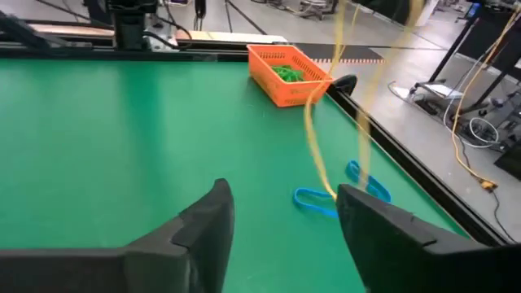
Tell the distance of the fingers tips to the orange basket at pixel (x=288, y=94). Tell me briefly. The gap is 0.360 m.
